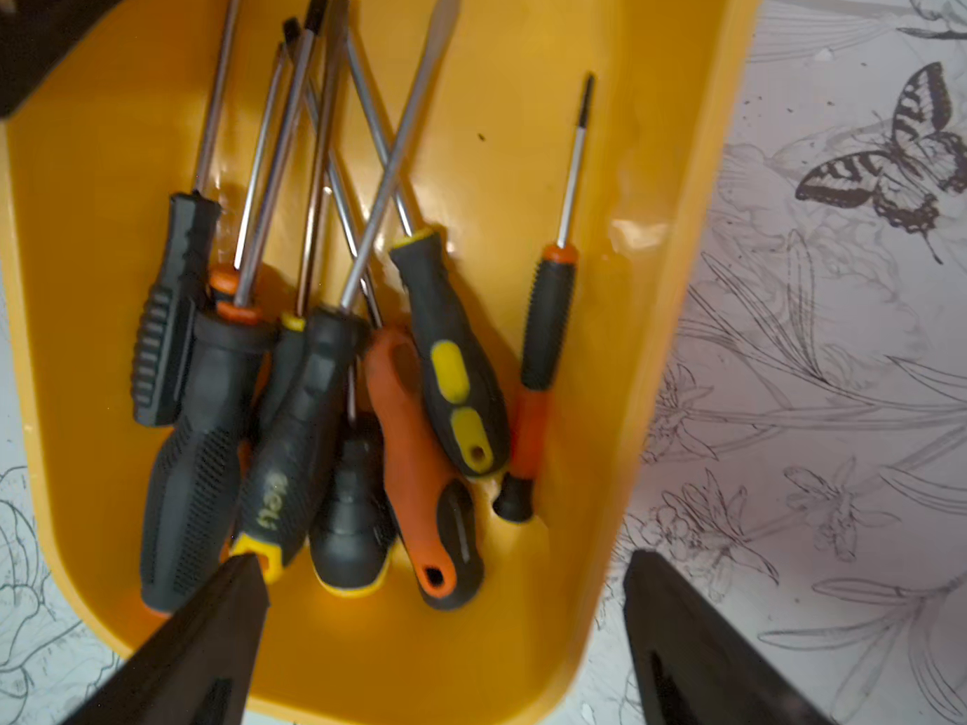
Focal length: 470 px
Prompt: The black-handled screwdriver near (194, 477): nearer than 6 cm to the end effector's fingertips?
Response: no

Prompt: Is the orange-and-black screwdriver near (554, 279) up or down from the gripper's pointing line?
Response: up

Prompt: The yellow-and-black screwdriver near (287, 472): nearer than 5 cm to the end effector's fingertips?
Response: no

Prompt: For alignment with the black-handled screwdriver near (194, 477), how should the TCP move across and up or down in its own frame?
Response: left 7.9 cm and down 2.2 cm

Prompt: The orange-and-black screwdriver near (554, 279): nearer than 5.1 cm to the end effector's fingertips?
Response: no

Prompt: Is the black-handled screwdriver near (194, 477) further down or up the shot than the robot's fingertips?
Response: up

